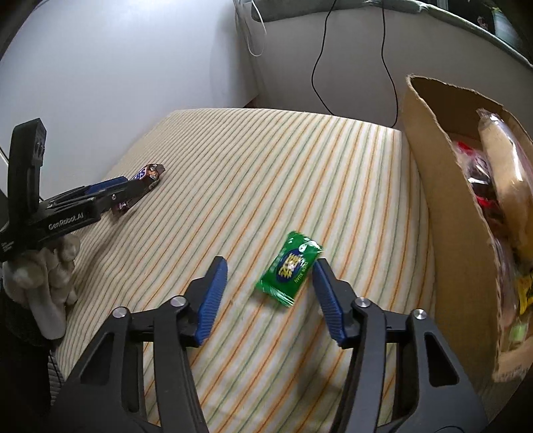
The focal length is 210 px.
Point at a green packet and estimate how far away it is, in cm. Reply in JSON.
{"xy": [282, 280], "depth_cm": 11.5}
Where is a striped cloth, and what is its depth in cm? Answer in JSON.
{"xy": [247, 178], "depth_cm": 17.6}
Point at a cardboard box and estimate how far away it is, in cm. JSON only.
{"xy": [430, 134], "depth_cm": 11.3}
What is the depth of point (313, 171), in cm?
16.5
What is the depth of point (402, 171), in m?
0.147
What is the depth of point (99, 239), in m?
0.175
